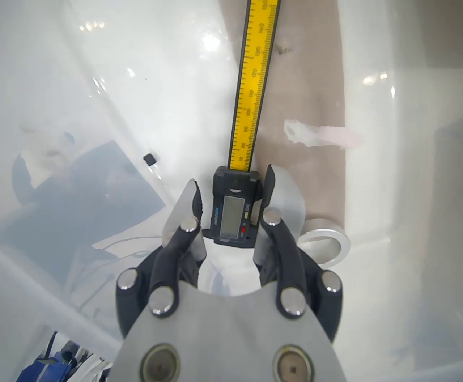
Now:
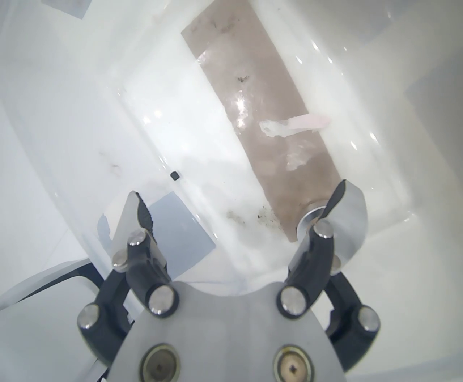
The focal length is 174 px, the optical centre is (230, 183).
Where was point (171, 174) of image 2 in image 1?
[145, 157]
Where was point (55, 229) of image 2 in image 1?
out of view
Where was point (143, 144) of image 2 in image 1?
[96, 103]
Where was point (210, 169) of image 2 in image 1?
[202, 161]
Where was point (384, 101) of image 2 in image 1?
[416, 137]
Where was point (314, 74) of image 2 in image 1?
[370, 81]
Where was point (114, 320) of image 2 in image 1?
on the gripper
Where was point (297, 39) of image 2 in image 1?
[370, 24]
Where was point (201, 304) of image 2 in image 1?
on the gripper
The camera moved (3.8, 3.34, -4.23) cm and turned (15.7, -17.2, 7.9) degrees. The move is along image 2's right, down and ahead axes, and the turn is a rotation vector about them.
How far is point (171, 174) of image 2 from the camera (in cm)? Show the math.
Match in image 1: (145, 157)
Lens distortion: small
Corrected for the turn = (145, 157) rotated by (-15.7, 17.2, -7.9) degrees = (204, 213)
Shift in y = 213 - 174 = 39 px
Pixels from centre = 213 - 183 = 30 px
Depth = (focal length · move down - pixels from centre · move ahead) / shift = (174 · 3.34 - 30 · (-4.23)) / 39 = (581.16 - (-126.9)) / 39 = 708.06 / 39 = 18.2 cm
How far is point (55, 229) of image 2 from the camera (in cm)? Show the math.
Match in image 1: out of view, so can't triangulate
Depth by eye ≈ 144.8 cm
